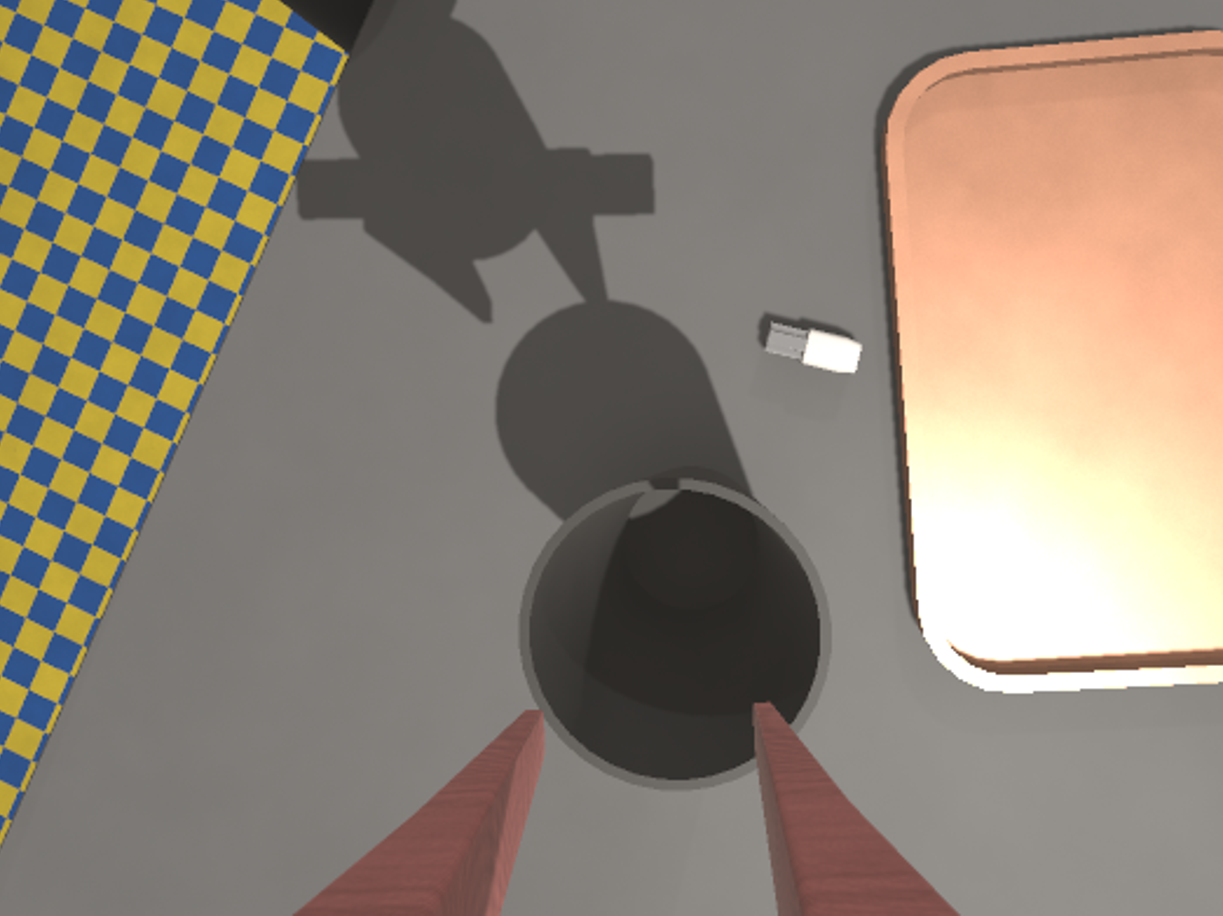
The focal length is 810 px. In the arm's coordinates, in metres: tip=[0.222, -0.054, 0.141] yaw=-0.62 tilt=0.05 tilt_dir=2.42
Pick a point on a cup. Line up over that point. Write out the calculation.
Cup: pixel (673, 629)
Spot straight below the gripper: (689, 528)
Offset right in the image ≈ -0.007 m
Offset up in the image ≈ -0.035 m
Image right, in the arm's axes = (cos(yaw), sin(yaw)) = (cos(-0.62), sin(-0.62)) = (0.814, -0.581)
Image up, in the arm's axes = (-sin(yaw), cos(yaw)) = (0.581, 0.814)
Move = offset right · image right + offset up · image up = -0.007 · (0.814, -0.581) + (-0.035) · (0.581, 0.814) = (-0.026, -0.024) m
Goal = tip + move = (0.222, -0.054) + (-0.026, -0.024) = (0.196, -0.078) m
Length of the move = √((-0.026)² + (-0.024)²) = 0.035 m
Lined up before the move (within 0.02 m)? 0.035 ≥ 0.02, so no
